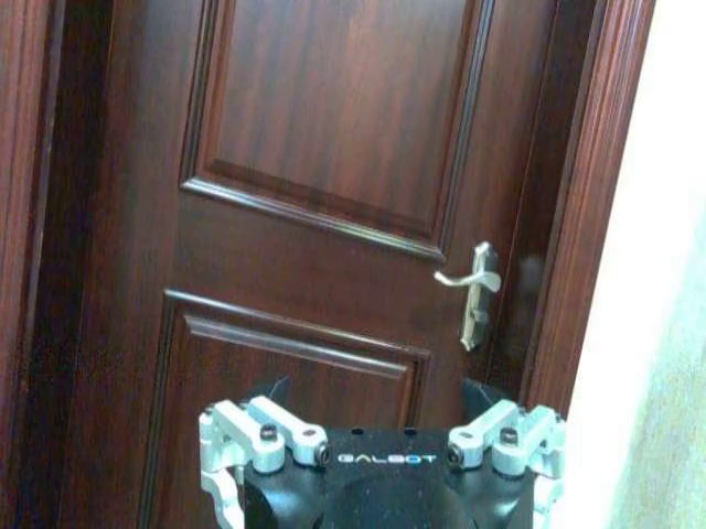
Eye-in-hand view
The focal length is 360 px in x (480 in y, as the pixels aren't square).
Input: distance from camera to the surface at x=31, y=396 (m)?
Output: 0.471
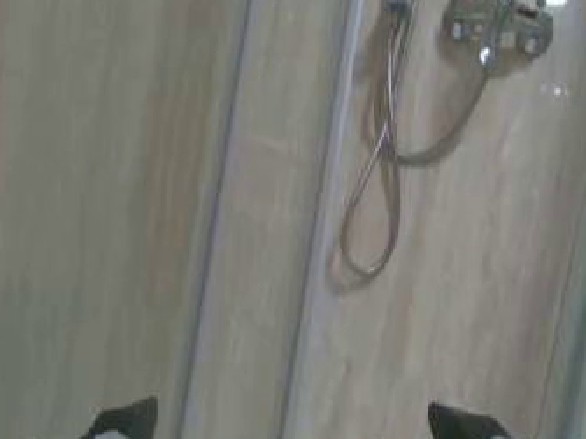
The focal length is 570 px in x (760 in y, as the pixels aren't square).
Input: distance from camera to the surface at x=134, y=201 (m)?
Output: 0.989
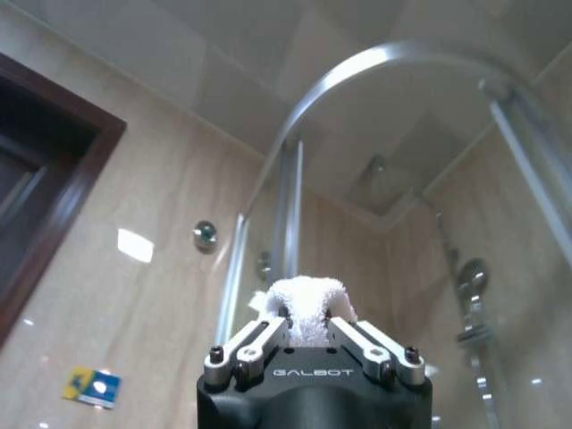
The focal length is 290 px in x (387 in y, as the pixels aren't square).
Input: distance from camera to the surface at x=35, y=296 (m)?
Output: 0.811
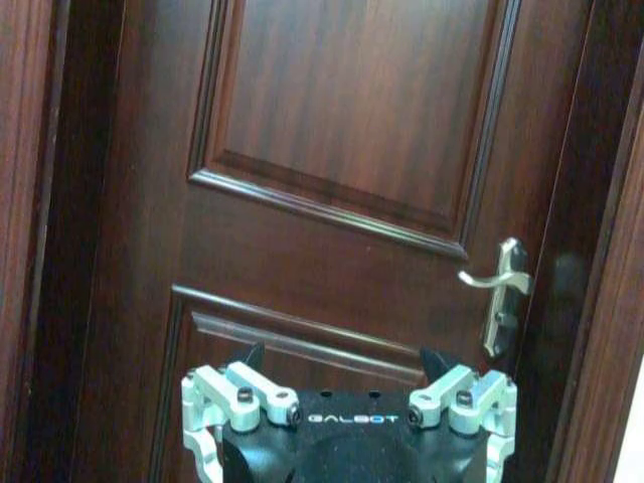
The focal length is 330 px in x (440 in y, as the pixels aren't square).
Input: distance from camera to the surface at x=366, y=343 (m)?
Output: 0.516
